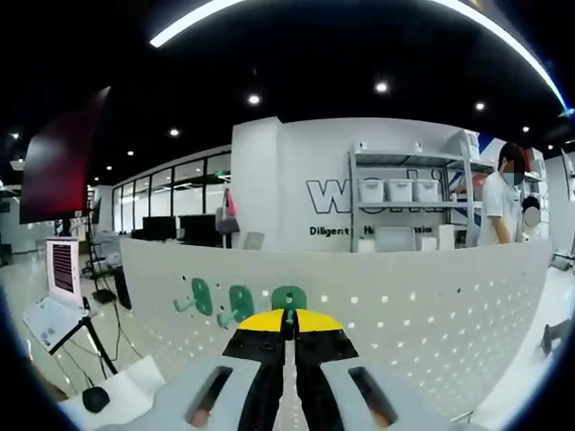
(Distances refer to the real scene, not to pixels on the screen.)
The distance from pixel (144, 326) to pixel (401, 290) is 0.404 m.
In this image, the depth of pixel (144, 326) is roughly 0.235 m.
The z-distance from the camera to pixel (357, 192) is 1.832 m.
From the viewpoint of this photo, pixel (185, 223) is 3.389 m away.
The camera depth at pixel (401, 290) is 0.128 m.
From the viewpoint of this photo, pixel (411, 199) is 1.726 m away.
